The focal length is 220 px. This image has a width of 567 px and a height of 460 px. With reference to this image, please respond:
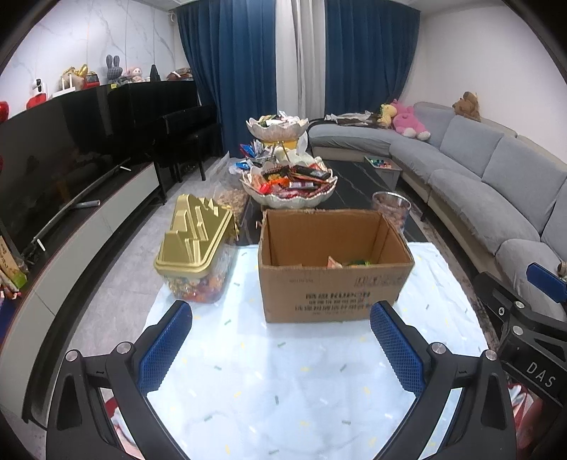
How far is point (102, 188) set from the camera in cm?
110.8

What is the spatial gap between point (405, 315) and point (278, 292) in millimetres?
273

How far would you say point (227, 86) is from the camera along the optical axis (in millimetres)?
2057

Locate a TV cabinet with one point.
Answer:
(88, 226)

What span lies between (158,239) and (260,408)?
4.345ft

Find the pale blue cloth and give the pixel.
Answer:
(283, 381)

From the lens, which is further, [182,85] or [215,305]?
[182,85]

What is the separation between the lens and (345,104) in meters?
2.241

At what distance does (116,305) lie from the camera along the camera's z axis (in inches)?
34.08

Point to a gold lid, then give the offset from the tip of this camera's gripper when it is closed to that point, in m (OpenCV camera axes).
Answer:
(193, 243), offset (-0.158, -0.029, 0.241)

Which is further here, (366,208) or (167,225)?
(167,225)

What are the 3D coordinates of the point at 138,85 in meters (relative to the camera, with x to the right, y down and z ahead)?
(-1.170, -1.271, 1.144)

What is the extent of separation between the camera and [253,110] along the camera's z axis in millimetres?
2235

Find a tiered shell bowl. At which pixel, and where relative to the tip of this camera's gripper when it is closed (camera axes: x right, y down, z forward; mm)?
(291,187), offset (27, -178, 444)

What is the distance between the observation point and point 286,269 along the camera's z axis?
28.8 centimetres

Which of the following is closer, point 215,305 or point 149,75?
point 215,305

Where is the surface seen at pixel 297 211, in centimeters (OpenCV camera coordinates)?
(3.0, -5.4, 40.2)

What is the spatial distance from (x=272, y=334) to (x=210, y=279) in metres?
0.157

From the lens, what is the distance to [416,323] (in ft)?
1.158

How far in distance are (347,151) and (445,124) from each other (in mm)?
1175

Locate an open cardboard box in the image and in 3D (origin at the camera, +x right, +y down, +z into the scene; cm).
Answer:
[333,283], at (7.5, 6.1, 30.2)

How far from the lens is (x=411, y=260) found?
290 millimetres
